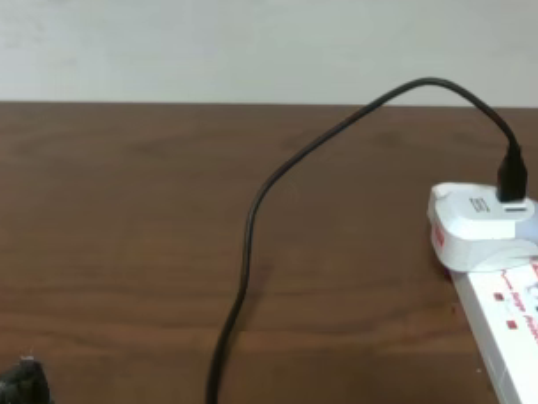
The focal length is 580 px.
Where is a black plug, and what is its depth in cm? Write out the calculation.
Location: (514, 170)
Edges: (512, 144), (512, 201)
Apparent size = 201 - 144 = 57 px
True size ~ 3.4 cm
Distance from the camera = focal length * true size / apparent size = 580 * 3.4 / 57 = 34.6 cm
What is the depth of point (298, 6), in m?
0.56
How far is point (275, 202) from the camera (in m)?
0.45
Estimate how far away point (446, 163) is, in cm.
51.3
